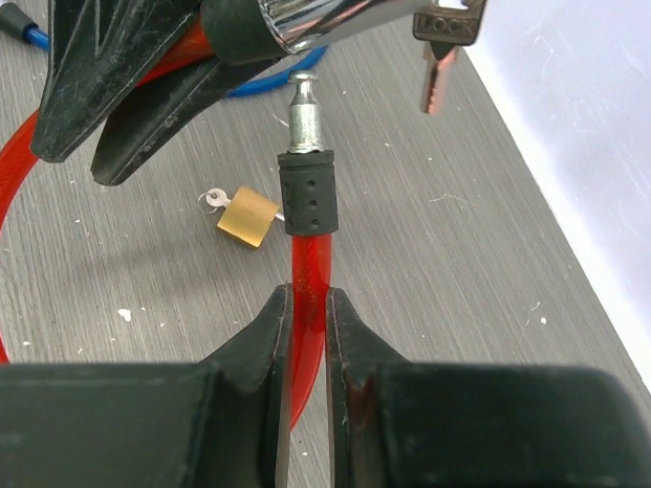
the point at (136, 195) depth from viewpoint: 33.7 centimetres.
nearest pick (the point at (276, 462), the point at (274, 251)): The point at (276, 462).
the point at (191, 150) distance to camera: 37.2 centimetres.
the point at (526, 156) z distance from camera: 55.6 centimetres.
the point at (552, 142) vs the point at (378, 361) closest: The point at (378, 361).
